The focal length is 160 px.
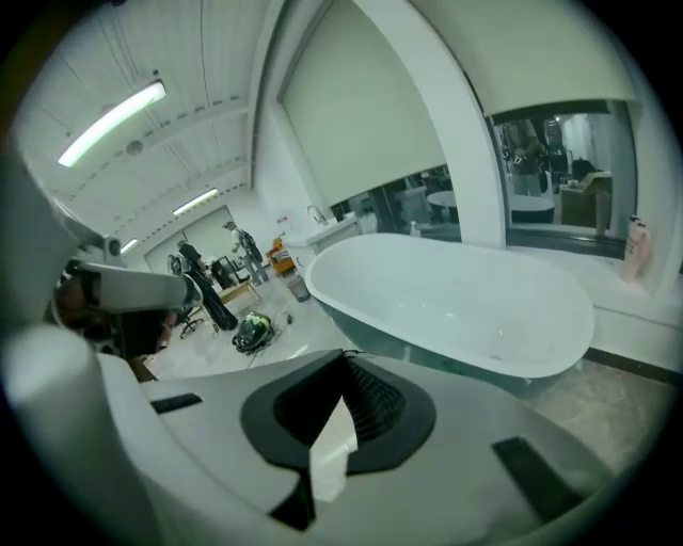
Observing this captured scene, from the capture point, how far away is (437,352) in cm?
34.0

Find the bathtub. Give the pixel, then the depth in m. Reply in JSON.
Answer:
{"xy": [459, 300], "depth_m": 0.775}

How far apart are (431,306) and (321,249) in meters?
0.885

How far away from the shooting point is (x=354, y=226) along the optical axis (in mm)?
1378

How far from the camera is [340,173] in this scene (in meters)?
1.421

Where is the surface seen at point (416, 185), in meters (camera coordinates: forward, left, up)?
(1.153, -0.607, 0.701)

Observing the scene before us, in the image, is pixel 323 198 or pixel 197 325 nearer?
pixel 323 198

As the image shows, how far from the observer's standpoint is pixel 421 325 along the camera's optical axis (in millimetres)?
885

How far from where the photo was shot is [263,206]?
4797 millimetres

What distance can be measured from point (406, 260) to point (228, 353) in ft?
7.155

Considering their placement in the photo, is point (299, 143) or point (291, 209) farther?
point (291, 209)

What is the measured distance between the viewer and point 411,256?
0.967 meters

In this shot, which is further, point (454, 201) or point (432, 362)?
point (454, 201)

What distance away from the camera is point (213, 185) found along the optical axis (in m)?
3.408

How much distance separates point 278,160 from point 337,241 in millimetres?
1771

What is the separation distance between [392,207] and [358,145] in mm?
631

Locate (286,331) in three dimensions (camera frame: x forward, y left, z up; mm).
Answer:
(1633, 605, -657)

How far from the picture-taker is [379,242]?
43.69 inches
